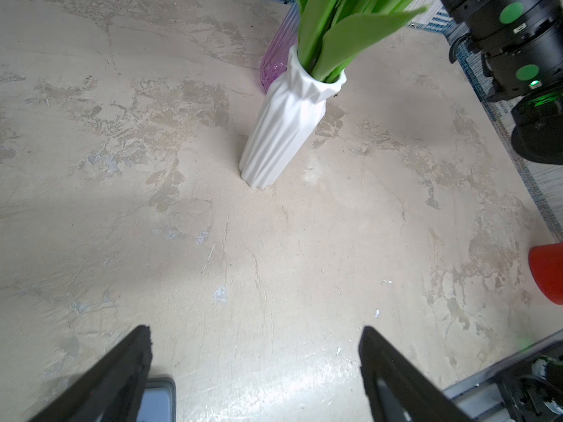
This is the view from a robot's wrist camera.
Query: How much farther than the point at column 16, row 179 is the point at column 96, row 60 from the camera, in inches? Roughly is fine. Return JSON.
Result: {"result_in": 3}
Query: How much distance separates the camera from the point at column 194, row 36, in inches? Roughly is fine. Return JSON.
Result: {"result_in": 15}
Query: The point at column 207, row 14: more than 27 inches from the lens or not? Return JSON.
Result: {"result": false}
